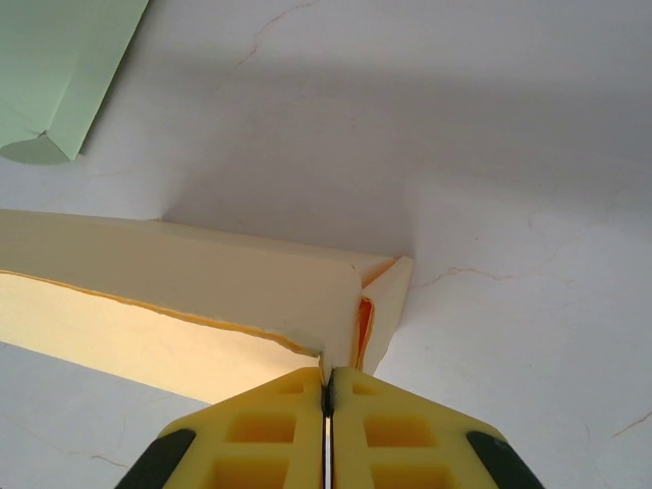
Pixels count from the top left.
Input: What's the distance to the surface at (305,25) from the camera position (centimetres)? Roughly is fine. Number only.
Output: 22
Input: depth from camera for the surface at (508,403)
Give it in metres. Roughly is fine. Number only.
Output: 0.19
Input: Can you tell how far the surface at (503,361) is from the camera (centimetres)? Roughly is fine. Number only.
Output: 19
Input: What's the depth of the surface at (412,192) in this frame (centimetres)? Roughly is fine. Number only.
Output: 20
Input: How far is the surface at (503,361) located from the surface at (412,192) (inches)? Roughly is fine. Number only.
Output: 4
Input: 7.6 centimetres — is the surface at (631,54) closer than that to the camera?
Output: no
